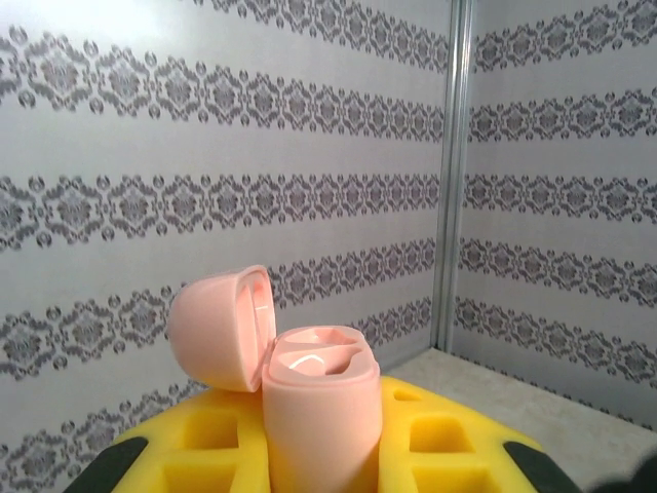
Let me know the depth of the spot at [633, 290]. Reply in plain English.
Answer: Relative to the camera, the spot at [633, 290] sits at a depth of 65.1 cm.
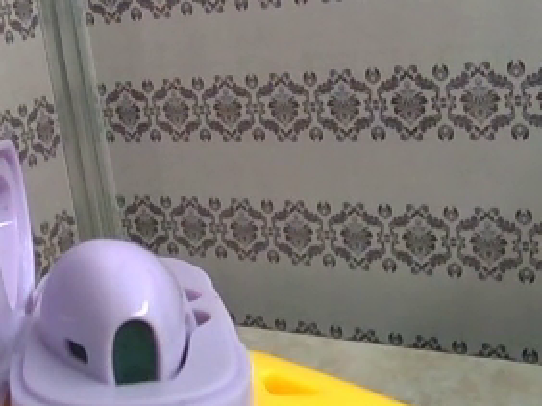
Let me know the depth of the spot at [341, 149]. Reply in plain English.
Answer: Relative to the camera, the spot at [341, 149] sits at a depth of 74.6 cm.
